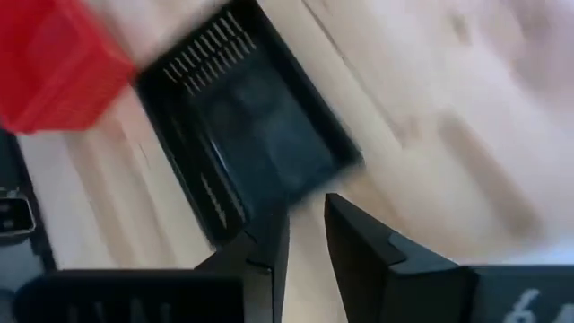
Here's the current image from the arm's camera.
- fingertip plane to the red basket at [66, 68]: 0.152 m
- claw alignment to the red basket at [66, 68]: 0.188 m left; 0.043 m up
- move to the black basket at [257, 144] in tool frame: 0.034 m left; 0.021 m down; 0.148 m forward
